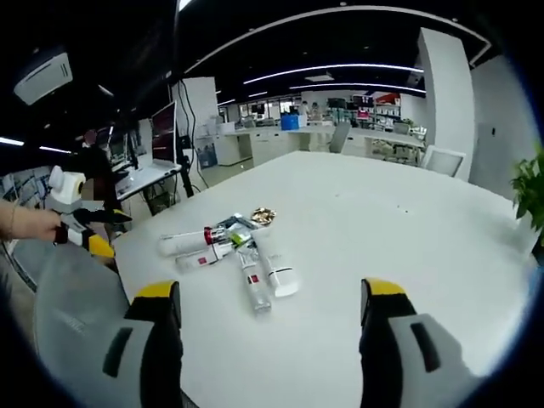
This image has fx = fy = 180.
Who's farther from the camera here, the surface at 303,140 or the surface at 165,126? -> Between the surface at 165,126 and the surface at 303,140, the one that lies farther from the camera is the surface at 303,140.
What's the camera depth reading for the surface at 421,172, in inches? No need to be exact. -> The surface at 421,172 lies at roughly 27 inches from the camera.
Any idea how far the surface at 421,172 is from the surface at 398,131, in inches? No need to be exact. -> The distance from the surface at 421,172 to the surface at 398,131 is 140 inches.
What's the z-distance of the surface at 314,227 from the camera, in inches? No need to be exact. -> The depth of the surface at 314,227 is 16 inches.
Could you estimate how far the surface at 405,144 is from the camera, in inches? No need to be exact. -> Along the camera's viewing axis, the surface at 405,144 is 68 inches out.
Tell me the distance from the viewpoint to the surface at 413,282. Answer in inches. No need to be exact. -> The camera is separated from the surface at 413,282 by 8 inches.
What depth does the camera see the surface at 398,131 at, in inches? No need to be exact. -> The distance from the camera to the surface at 398,131 is 121 inches.
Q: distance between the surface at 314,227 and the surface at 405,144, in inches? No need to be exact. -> The estimated distance from the surface at 405,144 to the surface at 314,227 is 89 inches.
